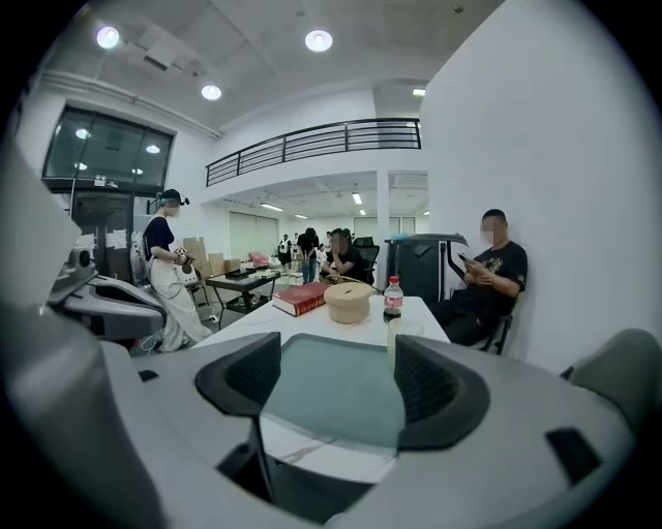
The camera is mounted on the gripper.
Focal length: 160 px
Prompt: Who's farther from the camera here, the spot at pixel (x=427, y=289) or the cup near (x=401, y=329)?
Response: The spot at pixel (x=427, y=289)

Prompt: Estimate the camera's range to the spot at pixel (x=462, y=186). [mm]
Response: 1371 mm

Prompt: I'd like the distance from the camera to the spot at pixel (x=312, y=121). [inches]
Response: 121.3 in

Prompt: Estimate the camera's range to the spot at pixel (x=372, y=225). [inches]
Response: 266.8 in

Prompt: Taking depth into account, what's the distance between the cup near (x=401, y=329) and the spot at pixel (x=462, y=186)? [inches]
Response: 76.1 in

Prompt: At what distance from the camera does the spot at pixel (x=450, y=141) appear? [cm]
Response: 144.1 cm

